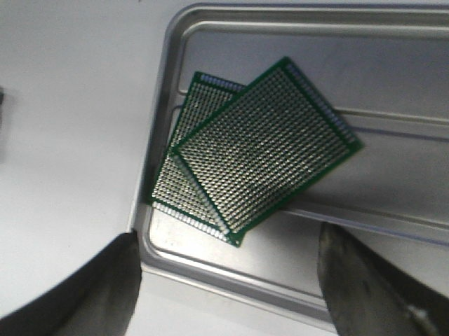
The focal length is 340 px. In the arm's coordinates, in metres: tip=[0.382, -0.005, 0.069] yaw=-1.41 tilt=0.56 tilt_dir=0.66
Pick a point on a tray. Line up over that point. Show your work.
Tray: pixel (376, 59)
Where the gripper would land: (265, 236)
Offset right in the image ≈ 0.057 m
Offset up in the image ≈ 0.084 m
Image right, in the arm's axes = (cos(yaw), sin(yaw)) = (cos(-1.41), sin(-1.41)) = (0.160, -0.987)
Image up, in the arm's axes = (-sin(yaw), cos(yaw)) = (0.987, 0.160)
Move = offset right × image right + offset up × image up = 0.057 × (0.160, -0.987) + 0.084 × (0.987, 0.160) = (0.092, -0.043) m
New position = tip + move = (0.382, -0.005) + (0.092, -0.043) = (0.474, -0.048) m
Distance to move = √(0.092² + (-0.043)²) = 0.102 m
Lined up before the move (within 0.02 m)? 0.102 ≥ 0.02, so no
